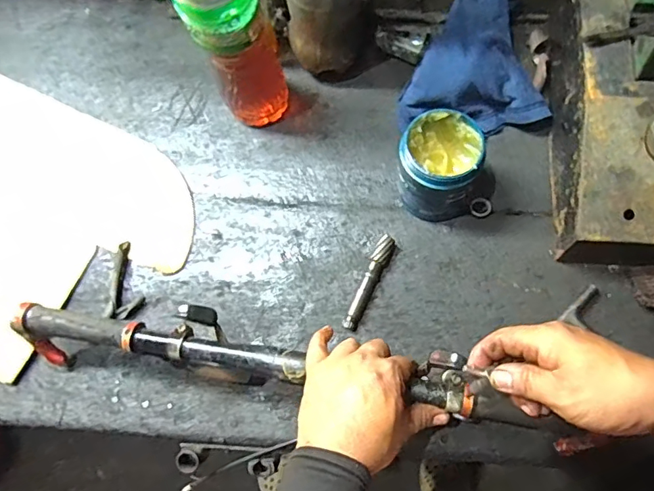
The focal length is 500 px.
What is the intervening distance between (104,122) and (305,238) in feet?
1.035

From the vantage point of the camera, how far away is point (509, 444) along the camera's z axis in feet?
1.668

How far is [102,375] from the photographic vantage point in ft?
1.948

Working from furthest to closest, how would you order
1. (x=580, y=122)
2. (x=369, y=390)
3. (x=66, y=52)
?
1. (x=66, y=52)
2. (x=580, y=122)
3. (x=369, y=390)

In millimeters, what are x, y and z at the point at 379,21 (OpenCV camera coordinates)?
(73, -299, 686)

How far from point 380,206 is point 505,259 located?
0.542 ft

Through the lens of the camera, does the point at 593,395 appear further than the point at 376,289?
No

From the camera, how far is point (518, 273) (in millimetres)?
570

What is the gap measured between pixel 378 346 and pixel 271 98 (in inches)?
13.18

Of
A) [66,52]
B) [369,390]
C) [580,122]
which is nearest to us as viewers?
[369,390]

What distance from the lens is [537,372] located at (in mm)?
368

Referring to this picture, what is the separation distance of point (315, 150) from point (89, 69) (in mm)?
336

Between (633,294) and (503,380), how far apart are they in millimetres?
265

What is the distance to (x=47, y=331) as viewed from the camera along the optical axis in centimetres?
54.2

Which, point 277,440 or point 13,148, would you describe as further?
point 13,148

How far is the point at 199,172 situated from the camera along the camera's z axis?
2.149ft

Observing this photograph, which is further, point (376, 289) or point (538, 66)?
point (538, 66)

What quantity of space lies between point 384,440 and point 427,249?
25.8cm

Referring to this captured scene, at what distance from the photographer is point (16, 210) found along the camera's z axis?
0.662 meters

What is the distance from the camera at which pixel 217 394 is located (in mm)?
567

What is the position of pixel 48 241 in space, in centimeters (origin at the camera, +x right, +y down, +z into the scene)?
(-33.7, -0.3, 63.8)

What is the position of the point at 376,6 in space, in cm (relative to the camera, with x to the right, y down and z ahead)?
(7.2, -32.9, 71.1)

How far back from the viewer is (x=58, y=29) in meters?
0.750
